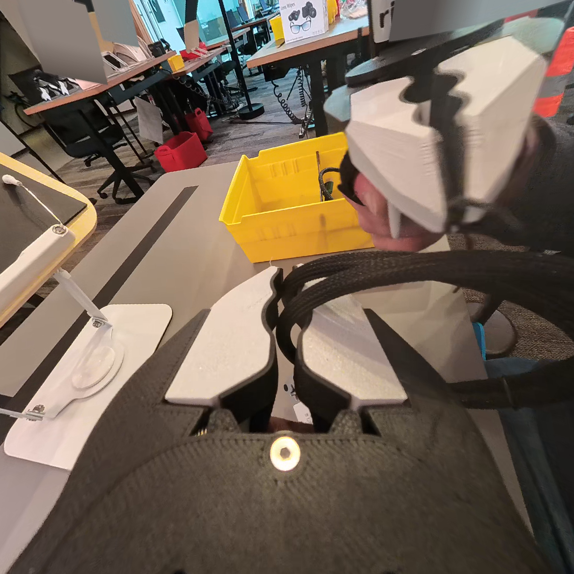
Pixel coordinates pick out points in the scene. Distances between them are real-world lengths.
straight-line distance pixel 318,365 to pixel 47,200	15.3 inches.
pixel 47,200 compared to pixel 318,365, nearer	Pixel 318,365.
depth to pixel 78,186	125.3 inches.
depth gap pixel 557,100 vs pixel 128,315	17.2 inches.
